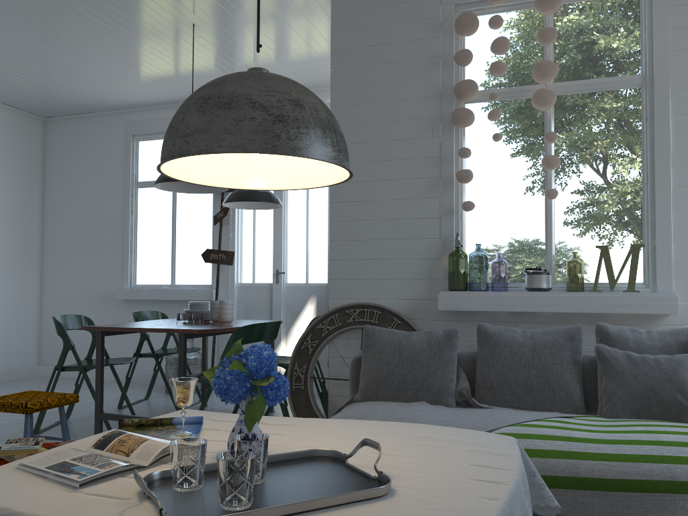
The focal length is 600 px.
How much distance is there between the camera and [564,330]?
3622 millimetres

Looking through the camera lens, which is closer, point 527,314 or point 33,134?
point 527,314

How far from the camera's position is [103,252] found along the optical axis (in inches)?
321

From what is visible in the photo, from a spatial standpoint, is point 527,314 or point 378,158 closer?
point 527,314

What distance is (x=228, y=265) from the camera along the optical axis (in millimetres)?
7498

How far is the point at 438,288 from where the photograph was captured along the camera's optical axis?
169 inches

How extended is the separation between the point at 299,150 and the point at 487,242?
2.89 m

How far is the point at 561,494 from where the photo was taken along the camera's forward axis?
8.63 feet

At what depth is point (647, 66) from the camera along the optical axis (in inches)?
155

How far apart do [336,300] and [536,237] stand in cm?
153

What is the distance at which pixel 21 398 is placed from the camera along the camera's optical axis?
362 centimetres

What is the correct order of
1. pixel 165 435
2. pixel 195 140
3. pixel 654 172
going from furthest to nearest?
pixel 654 172 > pixel 165 435 > pixel 195 140

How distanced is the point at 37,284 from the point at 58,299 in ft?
1.31

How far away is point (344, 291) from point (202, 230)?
148 inches

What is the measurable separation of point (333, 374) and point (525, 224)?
179 cm

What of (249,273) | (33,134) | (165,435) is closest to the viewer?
(165,435)

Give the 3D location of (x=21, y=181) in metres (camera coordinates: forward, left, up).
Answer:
(8.18, 4.43, 1.20)

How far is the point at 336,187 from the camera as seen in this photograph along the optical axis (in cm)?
458

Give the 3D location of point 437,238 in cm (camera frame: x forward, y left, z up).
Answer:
(432, -67, 22)

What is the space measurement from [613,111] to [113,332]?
13.6 ft

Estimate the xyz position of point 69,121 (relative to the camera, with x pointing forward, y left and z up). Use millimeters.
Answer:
(8418, 3878, 2085)

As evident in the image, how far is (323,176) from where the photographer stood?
2.07 metres
